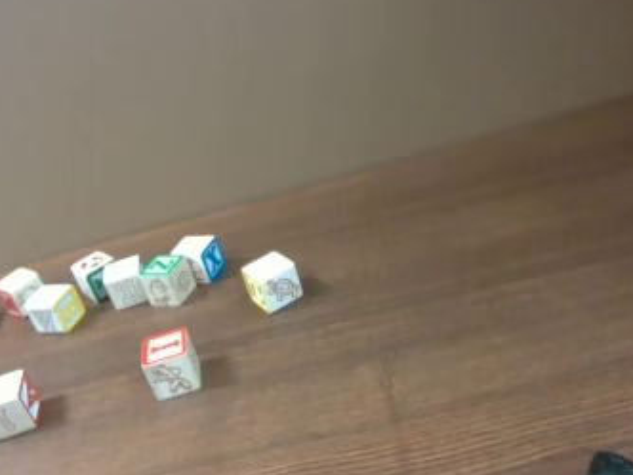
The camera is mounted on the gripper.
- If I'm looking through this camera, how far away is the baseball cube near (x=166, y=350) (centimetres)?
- 39 centimetres
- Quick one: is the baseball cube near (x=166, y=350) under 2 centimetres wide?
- No
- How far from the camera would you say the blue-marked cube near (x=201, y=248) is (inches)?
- 20 inches
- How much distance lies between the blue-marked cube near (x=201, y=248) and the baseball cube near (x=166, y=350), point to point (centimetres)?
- 13 centimetres
